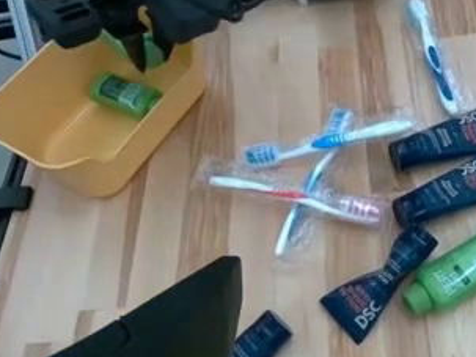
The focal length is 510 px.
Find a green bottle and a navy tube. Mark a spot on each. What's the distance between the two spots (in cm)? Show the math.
Green bottle: at (450, 279), depth: about 38.4 cm
Navy tube: at (355, 301), depth: about 39.7 cm
Offset in the image plane: about 7.3 cm
Depth offset = 39.7 - 38.4 = 1.3 cm
Total distance = sqrt(offset in the image plane^2 + depth offset^2) = sqrt(7.3^2 + 1.3^2) = 7.4 cm
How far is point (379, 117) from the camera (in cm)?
50.5
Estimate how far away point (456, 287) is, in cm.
38.2
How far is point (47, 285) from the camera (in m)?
0.465
